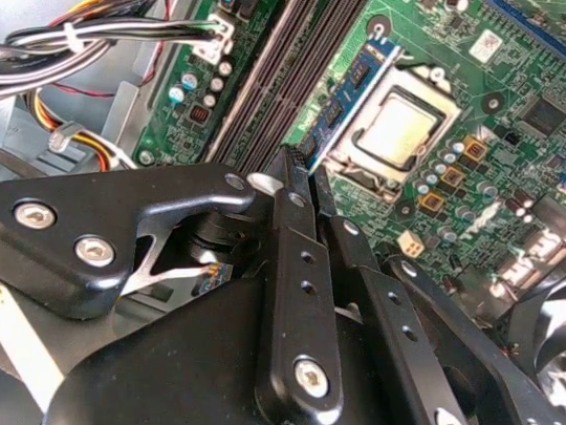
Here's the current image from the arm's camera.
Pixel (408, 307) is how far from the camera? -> 0.096m
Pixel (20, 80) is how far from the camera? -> 0.147m
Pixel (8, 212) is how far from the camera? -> 0.069m
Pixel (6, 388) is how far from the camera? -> 0.202m
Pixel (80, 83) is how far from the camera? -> 0.222m
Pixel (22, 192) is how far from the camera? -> 0.074m
